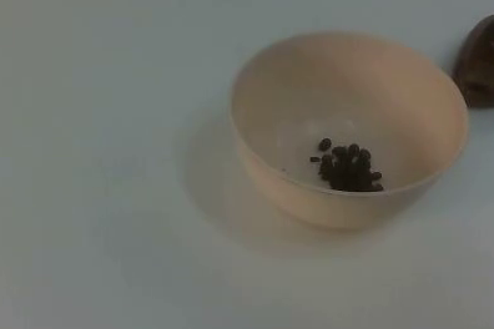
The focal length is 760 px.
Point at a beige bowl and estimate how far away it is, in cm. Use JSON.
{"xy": [348, 87], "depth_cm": 53.1}
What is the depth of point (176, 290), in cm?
46.2
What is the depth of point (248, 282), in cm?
46.7
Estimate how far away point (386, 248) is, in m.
0.486
